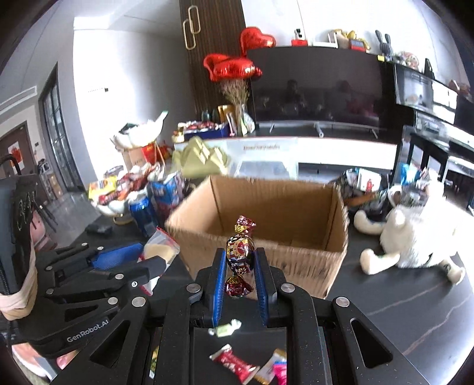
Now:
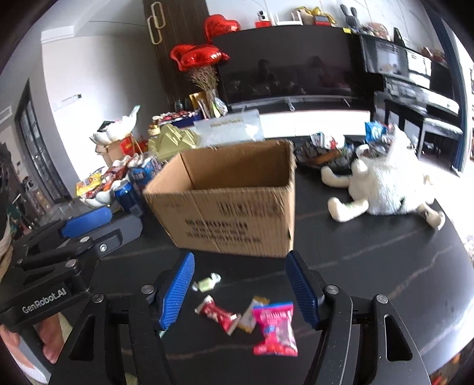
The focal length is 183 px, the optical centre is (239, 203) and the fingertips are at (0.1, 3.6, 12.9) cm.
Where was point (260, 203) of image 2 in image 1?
[308, 265]
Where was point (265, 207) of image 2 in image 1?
[312, 269]
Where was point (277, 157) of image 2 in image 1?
[320, 201]
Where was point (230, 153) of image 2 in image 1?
[269, 189]
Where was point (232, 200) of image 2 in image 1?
[277, 258]
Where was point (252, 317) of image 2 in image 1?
[271, 372]
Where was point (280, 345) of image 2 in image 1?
out of view
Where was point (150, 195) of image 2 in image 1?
[174, 229]
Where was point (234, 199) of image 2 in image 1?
[279, 257]
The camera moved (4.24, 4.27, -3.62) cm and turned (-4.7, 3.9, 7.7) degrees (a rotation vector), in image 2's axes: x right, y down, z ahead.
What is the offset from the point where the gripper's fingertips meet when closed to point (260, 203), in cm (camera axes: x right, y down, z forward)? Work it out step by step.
Same point in image 1: (308, 265)
Lens distortion: too large to triangulate
Depth by eye ~ 22.4 cm
Right of the camera = (x - centre x) * depth / focal length = (260 - 239) * 22.4 / 183 = 2.6 cm
Down from the camera = (y - centre y) * depth / focal length = (203 - 203) * 22.4 / 183 = 0.0 cm
From the fingertips = (right, down, depth) - fingertips = (2.6, 0.0, 22.4) - (0.1, 3.6, 12.9) = (2.5, -3.6, 9.5) cm
If I closed now, would that point be between the fingertips? no
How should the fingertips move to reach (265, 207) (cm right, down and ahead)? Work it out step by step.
Same point in image 1: (312, 269)
Lens distortion: too large to triangulate
Depth by eye ~ 22.8 cm
Right of the camera = (x - centre x) * depth / focal length = (265 - 239) * 22.8 / 183 = 3.2 cm
Down from the camera = (y - centre y) * depth / focal length = (207 - 203) * 22.8 / 183 = 0.5 cm
From the fingertips = (right, down, depth) - fingertips = (3.2, 0.5, 22.8) - (0.1, 3.6, 12.9) = (3.1, -3.1, 9.9) cm
If I closed now, would that point be between the fingertips? no
